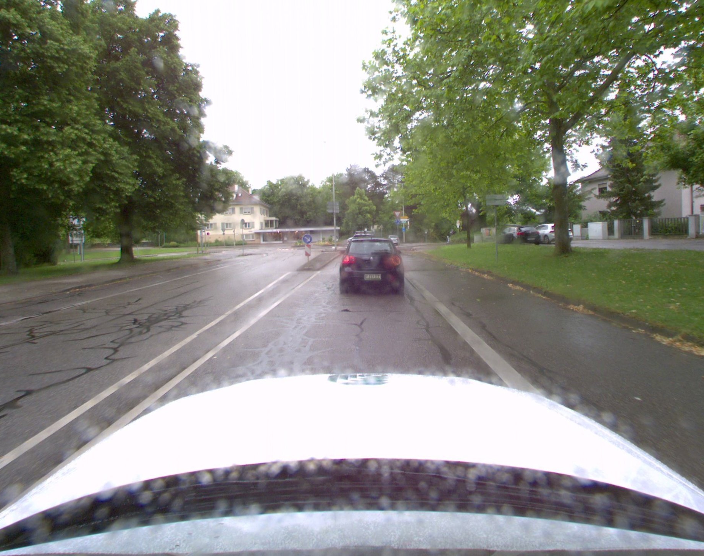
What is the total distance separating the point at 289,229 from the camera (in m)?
79.2

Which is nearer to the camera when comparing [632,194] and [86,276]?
[86,276]

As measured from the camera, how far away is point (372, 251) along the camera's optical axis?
32.0 feet

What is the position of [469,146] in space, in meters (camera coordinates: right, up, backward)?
(4.10, 4.52, -12.40)

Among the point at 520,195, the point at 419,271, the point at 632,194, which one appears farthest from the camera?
the point at 520,195

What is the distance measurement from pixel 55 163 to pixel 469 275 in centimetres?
1619

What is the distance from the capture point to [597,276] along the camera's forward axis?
9.95 metres

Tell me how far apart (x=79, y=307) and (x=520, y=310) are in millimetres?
10358

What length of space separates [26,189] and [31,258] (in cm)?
1956

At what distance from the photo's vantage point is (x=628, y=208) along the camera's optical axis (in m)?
31.2

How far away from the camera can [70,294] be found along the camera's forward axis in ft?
41.2

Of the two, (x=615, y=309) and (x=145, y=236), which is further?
(x=145, y=236)

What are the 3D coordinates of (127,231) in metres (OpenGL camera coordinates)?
(-15.31, 3.22, -25.11)

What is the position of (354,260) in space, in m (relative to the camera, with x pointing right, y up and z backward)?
(0.08, 0.48, -9.44)

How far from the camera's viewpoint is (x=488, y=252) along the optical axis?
2009 cm

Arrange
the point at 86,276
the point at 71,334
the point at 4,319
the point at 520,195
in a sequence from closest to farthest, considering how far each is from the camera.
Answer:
the point at 71,334
the point at 4,319
the point at 86,276
the point at 520,195

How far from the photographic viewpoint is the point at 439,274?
45.4 ft

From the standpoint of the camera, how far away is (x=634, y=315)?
638 centimetres

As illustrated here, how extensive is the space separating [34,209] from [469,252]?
76.0 ft

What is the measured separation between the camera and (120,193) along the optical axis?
1756cm

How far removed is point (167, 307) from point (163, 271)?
1375 cm

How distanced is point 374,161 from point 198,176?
607 inches

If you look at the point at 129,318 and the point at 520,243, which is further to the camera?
the point at 520,243
